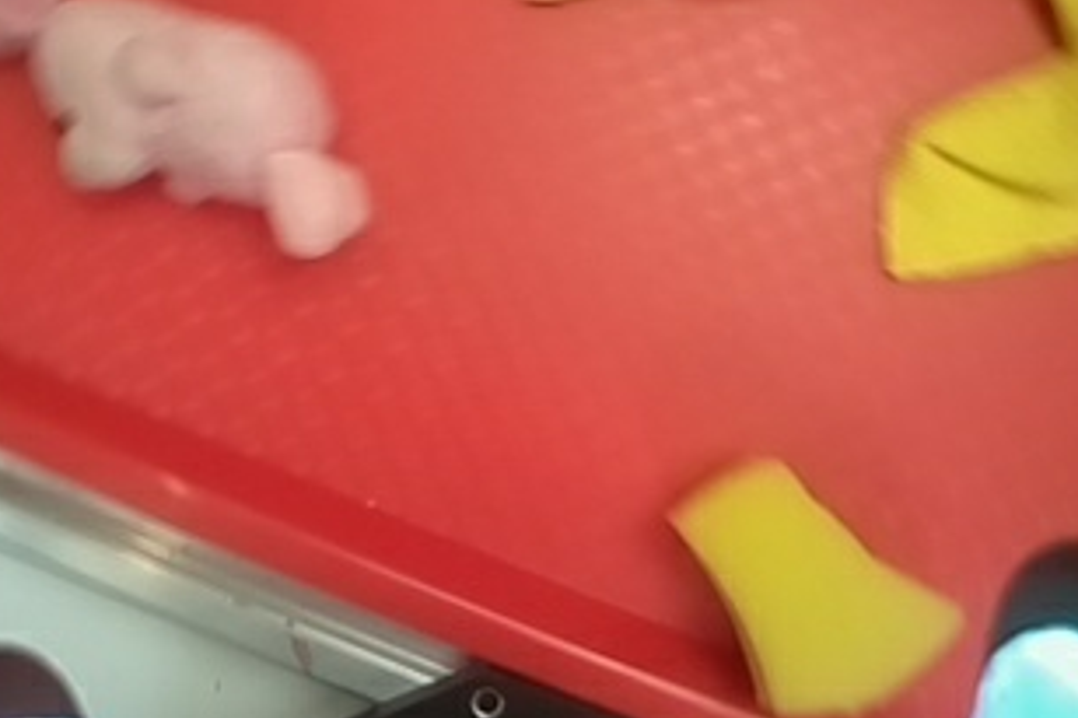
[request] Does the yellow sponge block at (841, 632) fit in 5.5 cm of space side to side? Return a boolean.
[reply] True
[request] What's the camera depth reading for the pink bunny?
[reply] 22.6 cm.
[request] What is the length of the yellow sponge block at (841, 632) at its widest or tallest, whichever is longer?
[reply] 5.7 cm.
